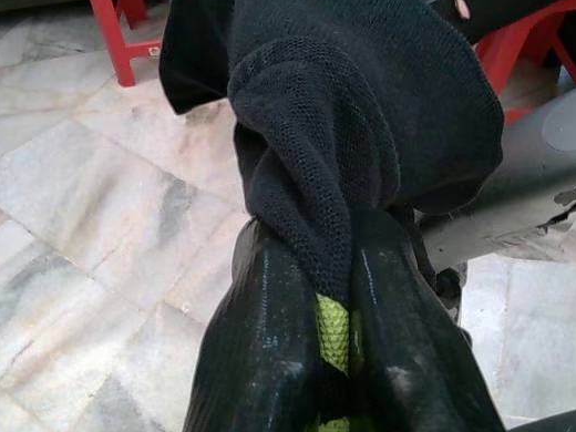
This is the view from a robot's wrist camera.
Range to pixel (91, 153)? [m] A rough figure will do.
I'd estimate 1.19 metres.
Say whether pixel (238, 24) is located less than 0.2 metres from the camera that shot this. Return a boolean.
true
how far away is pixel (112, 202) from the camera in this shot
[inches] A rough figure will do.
Close to 43 inches.
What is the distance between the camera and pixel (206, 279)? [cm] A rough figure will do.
The depth is 98 centimetres.
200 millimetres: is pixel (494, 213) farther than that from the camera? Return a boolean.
true
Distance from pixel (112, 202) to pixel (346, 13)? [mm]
~1095 millimetres
